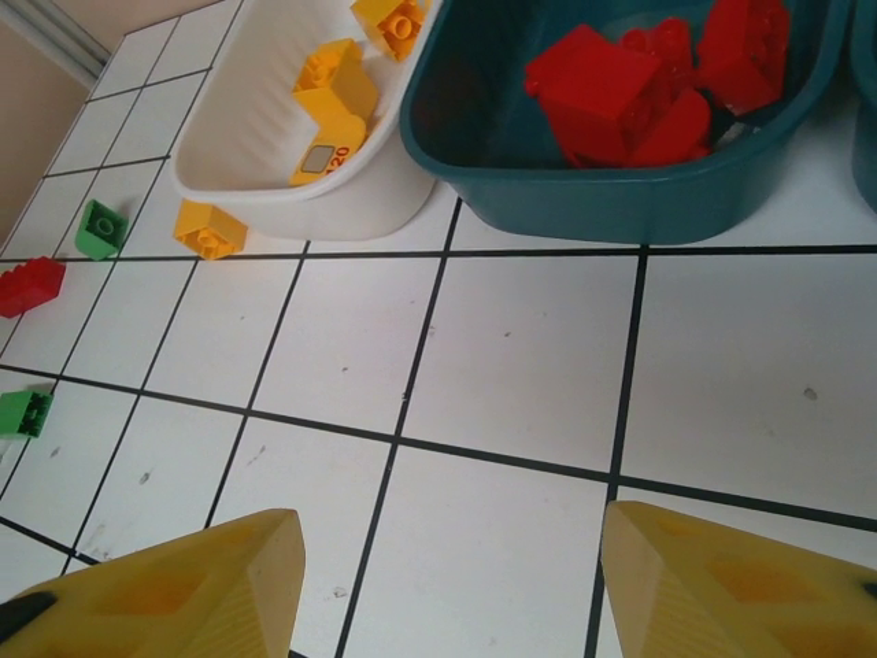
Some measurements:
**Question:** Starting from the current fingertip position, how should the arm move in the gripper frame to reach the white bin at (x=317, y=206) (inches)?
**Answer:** 2.5 left; 0.4 up; 7.9 forward

